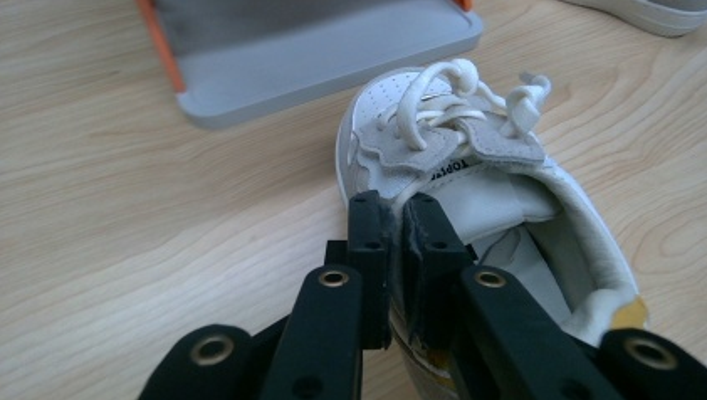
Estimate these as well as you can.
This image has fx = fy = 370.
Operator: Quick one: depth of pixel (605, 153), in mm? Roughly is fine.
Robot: From the viewpoint of this photo, pixel (605, 153) is 240 mm away.
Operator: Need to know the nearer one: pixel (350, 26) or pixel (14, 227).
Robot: Of pixel (14, 227) and pixel (350, 26), the one nearer the lens is pixel (14, 227).
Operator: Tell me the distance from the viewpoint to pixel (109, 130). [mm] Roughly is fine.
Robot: The image puts pixel (109, 130) at a depth of 238 mm.
